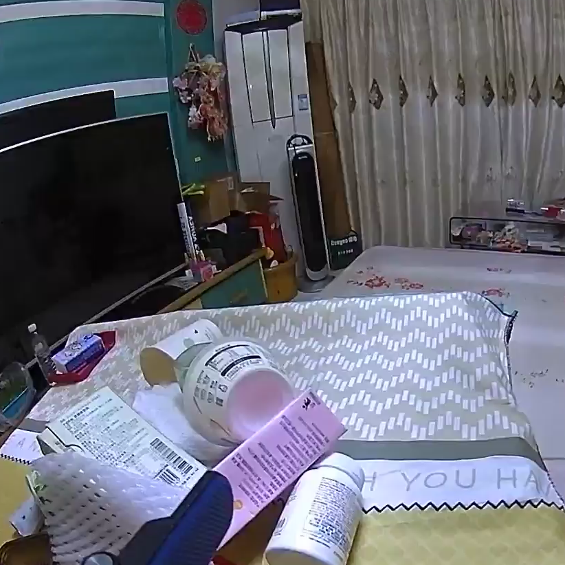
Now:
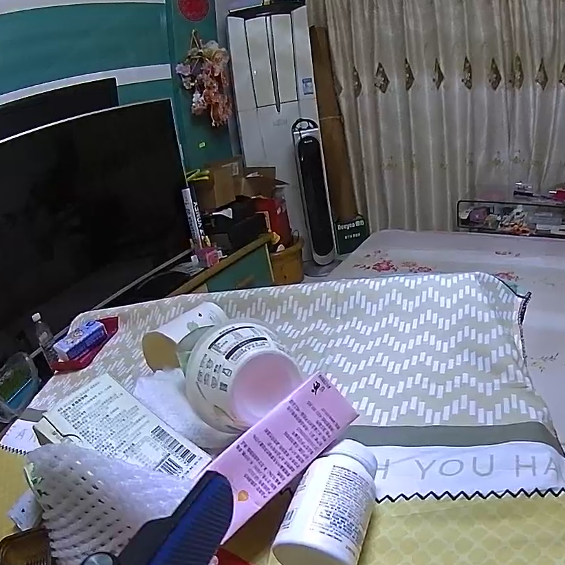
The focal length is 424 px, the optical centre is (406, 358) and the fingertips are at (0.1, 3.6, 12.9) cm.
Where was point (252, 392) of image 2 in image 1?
[246, 407]
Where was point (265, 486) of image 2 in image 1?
[259, 496]
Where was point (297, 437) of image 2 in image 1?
[288, 450]
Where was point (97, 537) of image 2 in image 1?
[98, 542]
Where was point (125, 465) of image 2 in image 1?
[127, 474]
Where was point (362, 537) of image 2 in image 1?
[349, 544]
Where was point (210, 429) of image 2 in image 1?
[206, 441]
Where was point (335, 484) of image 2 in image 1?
[324, 495]
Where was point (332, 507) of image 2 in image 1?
[321, 516]
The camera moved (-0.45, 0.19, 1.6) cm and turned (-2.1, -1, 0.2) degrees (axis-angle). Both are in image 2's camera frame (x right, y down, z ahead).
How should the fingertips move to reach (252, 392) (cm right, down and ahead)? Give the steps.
Same point in image 1: (246, 407)
Lens distortion: small
With the camera's turn undone = (246, 407) rotated by (2.1, 1, -0.2) degrees = (255, 392)
Shift in x = 255 - 252 = 3 px, too small to triangulate
Depth ≈ 27.3 cm
Right of the camera ≈ -10.5 cm
Down from the camera ≈ 2.3 cm
From the fingertips = (right, down, depth) - fingertips = (-10.5, 2.3, 27.3) - (0.1, 3.6, 12.9) = (-10.6, -1.3, 14.4) cm
Is that point where the fingertips would close? no
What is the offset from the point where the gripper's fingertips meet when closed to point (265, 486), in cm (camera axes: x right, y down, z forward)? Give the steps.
Same point in image 1: (259, 496)
Lens distortion: too large to triangulate
Depth ≈ 22.2 cm
Right of the camera ≈ -7.9 cm
Down from the camera ≈ 7.2 cm
From the fingertips = (right, down, depth) - fingertips = (-7.9, 7.2, 22.2) - (0.1, 3.6, 12.9) = (-8.0, 3.6, 9.3) cm
Is that point where the fingertips would close? no
